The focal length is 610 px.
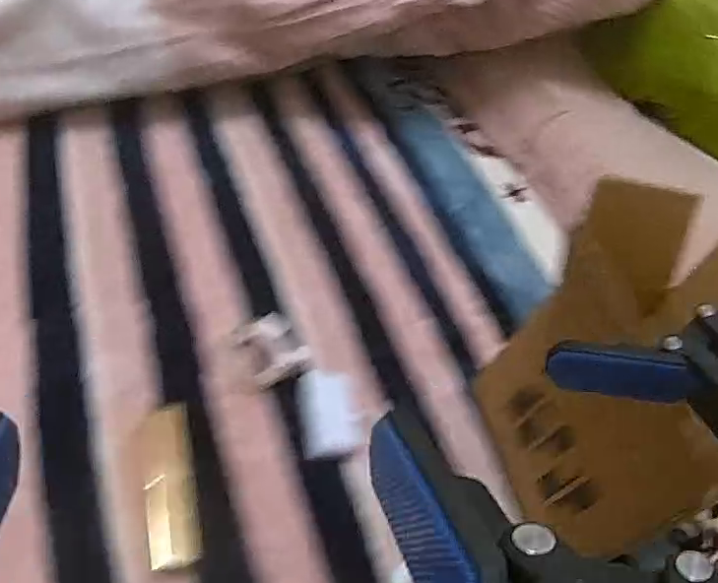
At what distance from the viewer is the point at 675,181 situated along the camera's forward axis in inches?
23.66

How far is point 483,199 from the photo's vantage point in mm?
590

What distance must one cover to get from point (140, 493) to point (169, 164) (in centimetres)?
27.0

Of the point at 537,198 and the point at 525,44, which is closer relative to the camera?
the point at 537,198

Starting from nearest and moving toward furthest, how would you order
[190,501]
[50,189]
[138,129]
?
[190,501] → [50,189] → [138,129]

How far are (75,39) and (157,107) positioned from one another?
0.348 feet

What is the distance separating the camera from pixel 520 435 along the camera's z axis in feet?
1.222

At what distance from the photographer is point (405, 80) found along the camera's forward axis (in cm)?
70.0

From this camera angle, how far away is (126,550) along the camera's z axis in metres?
0.258

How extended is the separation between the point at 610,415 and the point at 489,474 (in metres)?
0.107

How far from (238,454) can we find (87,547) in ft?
0.325

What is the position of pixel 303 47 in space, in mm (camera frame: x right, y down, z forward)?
(-42, -216, 508)

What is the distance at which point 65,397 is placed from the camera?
29.3cm

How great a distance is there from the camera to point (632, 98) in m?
0.746

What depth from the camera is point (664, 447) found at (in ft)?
0.874

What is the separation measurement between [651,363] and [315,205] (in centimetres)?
33.3

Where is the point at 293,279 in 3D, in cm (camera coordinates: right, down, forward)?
(-4.5, -0.9, 42.2)

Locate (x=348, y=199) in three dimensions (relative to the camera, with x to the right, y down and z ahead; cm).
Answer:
(-0.8, -7.7, 50.9)

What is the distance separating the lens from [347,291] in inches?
17.13

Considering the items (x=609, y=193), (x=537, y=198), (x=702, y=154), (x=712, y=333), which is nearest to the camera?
(x=712, y=333)

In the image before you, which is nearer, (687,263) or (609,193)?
(609,193)

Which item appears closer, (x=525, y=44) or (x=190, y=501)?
(x=190, y=501)

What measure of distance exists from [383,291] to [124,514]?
249 millimetres
